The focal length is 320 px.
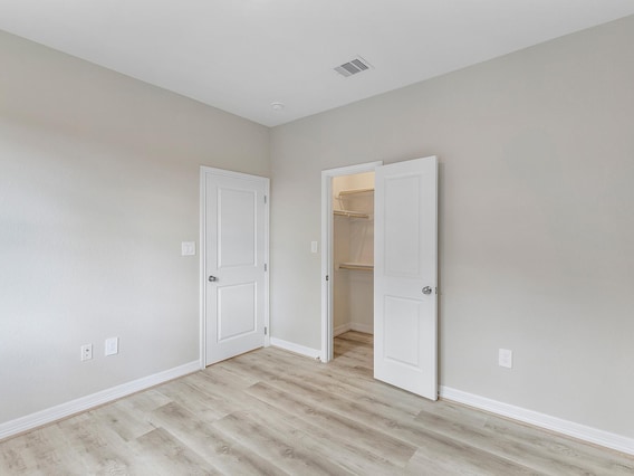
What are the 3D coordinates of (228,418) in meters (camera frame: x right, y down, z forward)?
(-0.67, 1.36, 2.38)

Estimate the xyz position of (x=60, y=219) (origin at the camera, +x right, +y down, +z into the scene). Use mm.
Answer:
(-1923, -137, 2353)

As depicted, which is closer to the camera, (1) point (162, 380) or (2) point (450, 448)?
(2) point (450, 448)

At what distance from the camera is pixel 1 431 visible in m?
2.09

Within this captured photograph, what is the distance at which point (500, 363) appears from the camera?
244 centimetres

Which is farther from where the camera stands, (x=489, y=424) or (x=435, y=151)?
(x=435, y=151)

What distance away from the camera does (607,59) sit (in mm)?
2058

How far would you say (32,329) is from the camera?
87.8 inches

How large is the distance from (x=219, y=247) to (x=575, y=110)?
3.22 metres

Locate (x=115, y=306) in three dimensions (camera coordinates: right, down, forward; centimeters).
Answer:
(-170, 58, 265)

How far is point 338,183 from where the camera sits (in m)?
4.69

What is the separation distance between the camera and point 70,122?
7.91 ft

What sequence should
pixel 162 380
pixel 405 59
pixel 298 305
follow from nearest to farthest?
pixel 405 59
pixel 162 380
pixel 298 305

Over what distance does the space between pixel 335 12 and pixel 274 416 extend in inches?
111

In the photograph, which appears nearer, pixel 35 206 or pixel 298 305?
pixel 35 206

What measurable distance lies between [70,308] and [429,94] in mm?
3402

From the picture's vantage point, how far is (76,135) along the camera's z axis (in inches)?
95.8

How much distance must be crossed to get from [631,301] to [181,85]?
3.78 m

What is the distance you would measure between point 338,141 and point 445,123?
1.11m

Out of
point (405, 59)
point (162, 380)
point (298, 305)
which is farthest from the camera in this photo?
point (298, 305)

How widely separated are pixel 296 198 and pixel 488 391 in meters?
2.63

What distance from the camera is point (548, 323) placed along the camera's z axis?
2.25m

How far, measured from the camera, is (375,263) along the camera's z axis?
9.92ft
